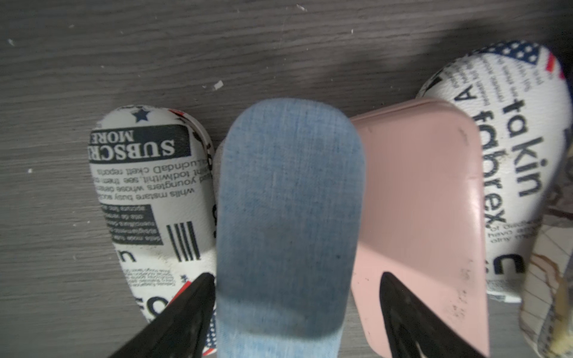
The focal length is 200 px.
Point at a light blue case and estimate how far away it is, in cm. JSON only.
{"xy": [288, 201], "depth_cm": 7.1}
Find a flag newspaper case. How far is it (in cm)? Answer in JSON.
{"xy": [145, 191], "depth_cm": 10.2}
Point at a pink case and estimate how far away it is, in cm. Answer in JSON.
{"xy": [415, 201], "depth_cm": 8.8}
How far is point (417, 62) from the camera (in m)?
0.114
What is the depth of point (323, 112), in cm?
6.8
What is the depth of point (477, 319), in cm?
9.9
